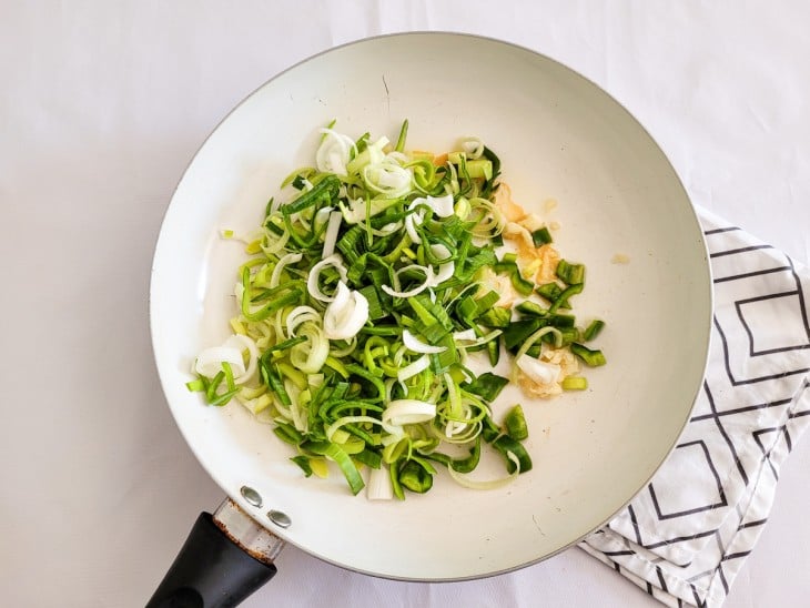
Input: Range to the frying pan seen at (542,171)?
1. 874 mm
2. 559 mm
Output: 2. 559 mm
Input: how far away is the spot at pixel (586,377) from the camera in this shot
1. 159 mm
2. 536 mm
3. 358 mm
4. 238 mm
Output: 2. 536 mm
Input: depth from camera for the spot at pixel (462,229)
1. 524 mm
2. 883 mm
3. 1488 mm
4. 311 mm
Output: 1. 524 mm
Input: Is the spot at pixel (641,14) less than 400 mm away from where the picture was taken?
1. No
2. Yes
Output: 1. No
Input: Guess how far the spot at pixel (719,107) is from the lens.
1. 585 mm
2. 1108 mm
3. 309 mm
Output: 1. 585 mm
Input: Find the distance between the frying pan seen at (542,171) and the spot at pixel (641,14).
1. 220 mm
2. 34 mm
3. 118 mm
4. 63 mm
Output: 3. 118 mm
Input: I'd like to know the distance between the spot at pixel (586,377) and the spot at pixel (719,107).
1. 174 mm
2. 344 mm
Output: 1. 174 mm
